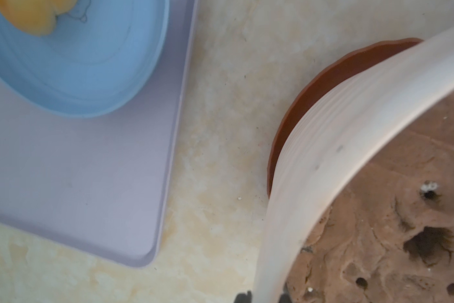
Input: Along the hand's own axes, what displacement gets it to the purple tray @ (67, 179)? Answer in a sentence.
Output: Move 21.0 cm left, 3.0 cm down and 15.4 cm forward.
